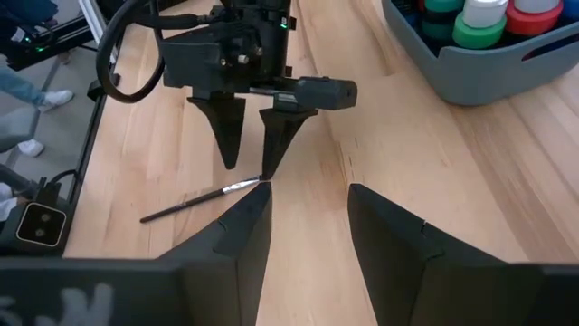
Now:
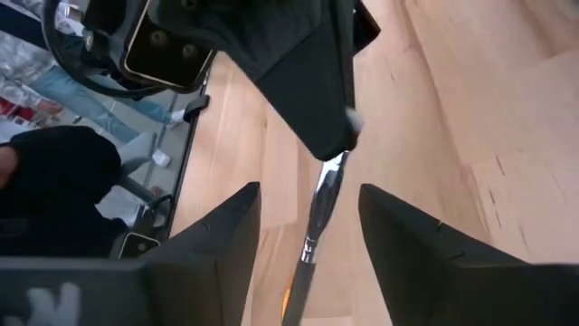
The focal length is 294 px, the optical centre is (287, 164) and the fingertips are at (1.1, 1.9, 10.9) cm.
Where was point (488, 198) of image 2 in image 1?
[348, 162]
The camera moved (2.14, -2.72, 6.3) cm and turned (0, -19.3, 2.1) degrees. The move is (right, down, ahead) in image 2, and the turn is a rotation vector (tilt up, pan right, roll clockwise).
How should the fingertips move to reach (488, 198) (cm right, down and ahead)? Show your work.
Match in image 1: (348, 162)
Lens distortion: small
Without the rotation = (348, 162) rotated by (0, 19.3, -2.1) degrees = (464, 157)
Shift in y = 157 - 198 = -41 px
Pixels from centre = 157 - 164 = -7 px
Depth = (focal length * move down - pixels from centre * move ahead) / shift = (294 * (-2.72) - (-7) * 6.3) / (-41) = (-799.68 - (-44.1)) / (-41) = -755.58 / (-41) = 18.4 cm
Right of the camera = (x - centre x) * depth / focal length = (488 - 287) * 18.4 / 294 = 12.6 cm
Down from the camera = (y - centre y) * depth / focal length = (198 - 164) * 18.4 / 294 = 2.1 cm
Offset = (right, down, depth) - fingertips = (12.6, 2.1, 18.4) - (1.1, 1.9, 10.9) = (11.5, 0.2, 7.5) cm
Between the fingers? no
